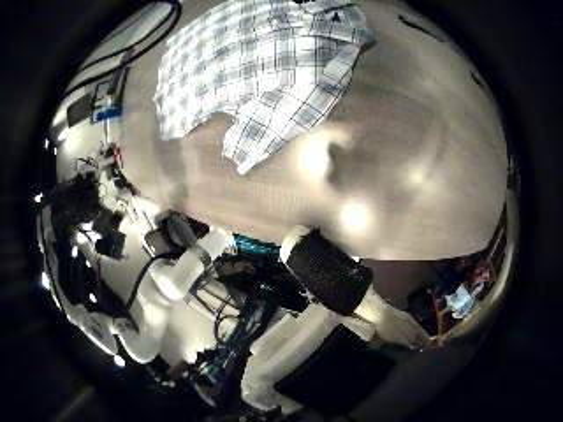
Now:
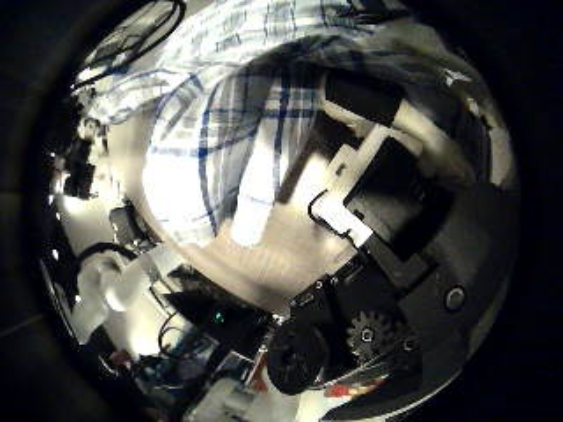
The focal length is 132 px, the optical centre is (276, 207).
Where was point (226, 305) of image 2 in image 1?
[270, 271]
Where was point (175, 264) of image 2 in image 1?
[221, 247]
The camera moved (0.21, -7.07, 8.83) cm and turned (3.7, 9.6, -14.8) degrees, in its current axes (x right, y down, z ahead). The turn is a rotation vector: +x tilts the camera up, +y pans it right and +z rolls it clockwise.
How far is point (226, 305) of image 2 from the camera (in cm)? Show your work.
In image 1: (270, 271)
Lens distortion: too large to triangulate
Depth ≈ 35.6 cm
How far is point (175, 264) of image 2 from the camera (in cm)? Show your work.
In image 1: (221, 247)
Lens distortion: too large to triangulate
Depth ≈ 34.0 cm
